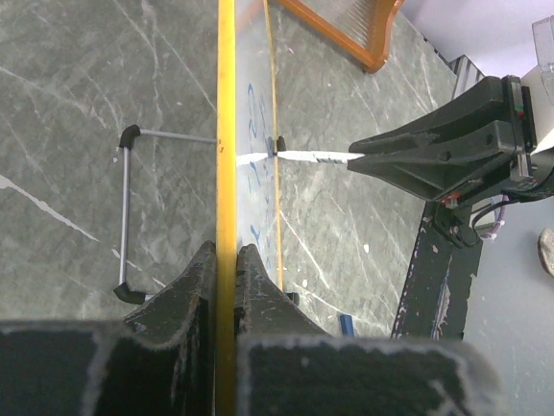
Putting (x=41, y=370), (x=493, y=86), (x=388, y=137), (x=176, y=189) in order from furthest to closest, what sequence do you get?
1. (x=176, y=189)
2. (x=388, y=137)
3. (x=493, y=86)
4. (x=41, y=370)

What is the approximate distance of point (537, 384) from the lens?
25.00 inches

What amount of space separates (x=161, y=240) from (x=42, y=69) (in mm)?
179

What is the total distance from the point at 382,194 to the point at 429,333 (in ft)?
0.599

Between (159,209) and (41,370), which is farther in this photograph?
(159,209)

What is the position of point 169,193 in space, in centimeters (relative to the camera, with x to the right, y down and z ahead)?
(-10.0, -1.3, 37.8)

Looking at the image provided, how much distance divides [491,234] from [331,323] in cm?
35.2

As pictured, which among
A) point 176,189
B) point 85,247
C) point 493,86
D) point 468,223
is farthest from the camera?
point 468,223

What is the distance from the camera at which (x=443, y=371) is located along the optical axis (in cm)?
3.3

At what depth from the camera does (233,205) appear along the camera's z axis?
0.128 m

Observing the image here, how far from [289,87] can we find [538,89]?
0.906 ft

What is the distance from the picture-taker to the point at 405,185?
36.7cm

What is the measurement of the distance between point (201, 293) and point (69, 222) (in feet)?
0.886

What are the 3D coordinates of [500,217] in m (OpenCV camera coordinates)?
(0.349, 0.015, 0.671)

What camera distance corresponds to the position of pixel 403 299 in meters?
0.520

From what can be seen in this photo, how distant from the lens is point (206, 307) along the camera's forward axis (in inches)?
3.64

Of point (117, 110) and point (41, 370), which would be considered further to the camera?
point (117, 110)

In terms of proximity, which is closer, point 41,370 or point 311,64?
point 41,370

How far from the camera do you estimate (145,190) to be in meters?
0.365

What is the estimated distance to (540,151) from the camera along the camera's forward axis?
28.6cm

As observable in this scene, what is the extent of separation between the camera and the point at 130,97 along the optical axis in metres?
0.379

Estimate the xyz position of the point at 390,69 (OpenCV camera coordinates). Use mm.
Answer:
(171, -210, 638)

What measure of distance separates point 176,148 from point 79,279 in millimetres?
150
